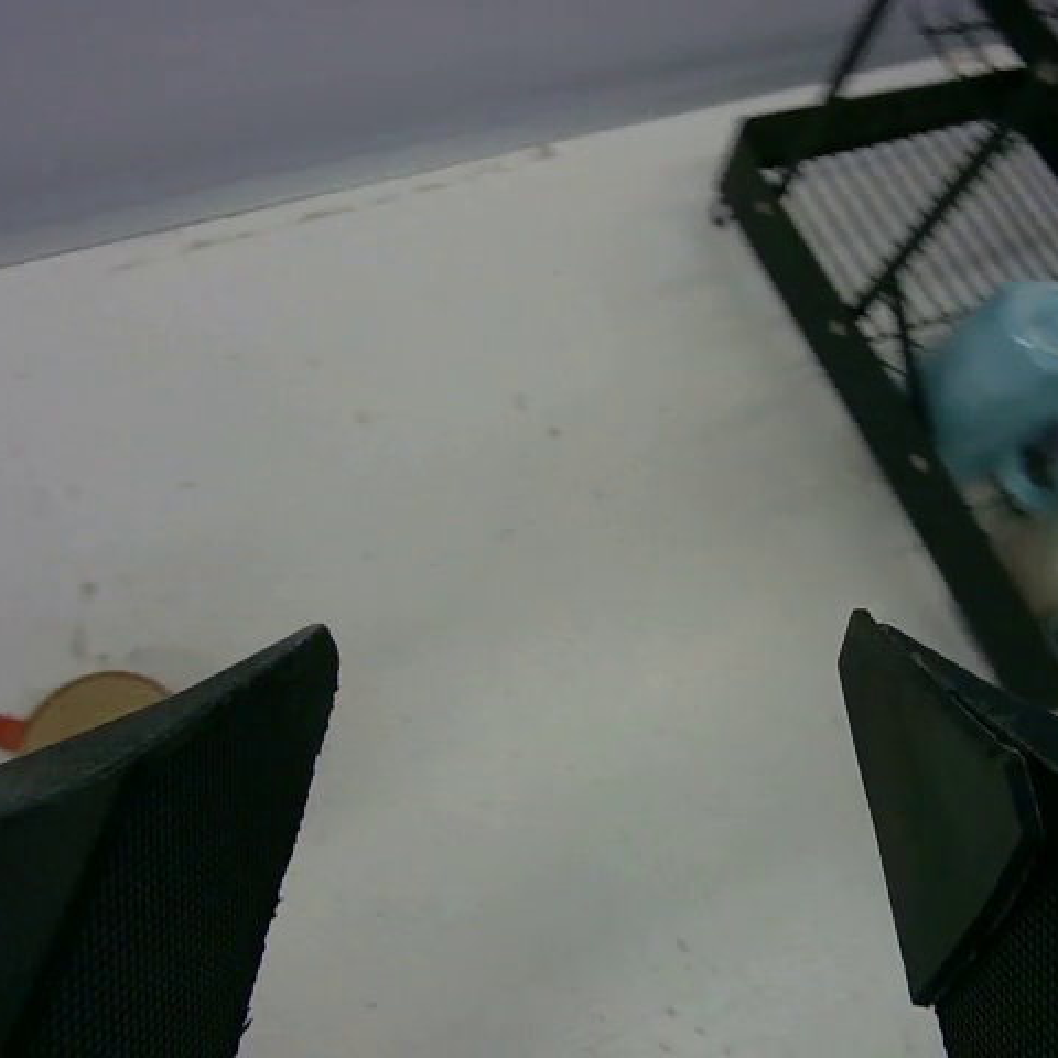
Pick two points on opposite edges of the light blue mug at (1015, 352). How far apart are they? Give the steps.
True size: about 10.9 cm
Opposite edges: (998, 479), (1025, 283)
Apparent size = sqrt((1025 - 998)^2 + (479 - 283)^2) = 198 px
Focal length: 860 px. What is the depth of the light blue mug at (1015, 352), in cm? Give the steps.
Distance = focal length * true size / apparent size = 860 * 10.9 / 198 = 47.3 cm
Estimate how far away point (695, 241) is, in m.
0.579
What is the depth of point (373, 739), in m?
0.427
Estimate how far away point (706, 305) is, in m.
0.561
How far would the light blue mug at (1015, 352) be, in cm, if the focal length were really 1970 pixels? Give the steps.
Distance = focal length * true size / apparent size = 1970 * 10.9 / 198 = 108.4 cm
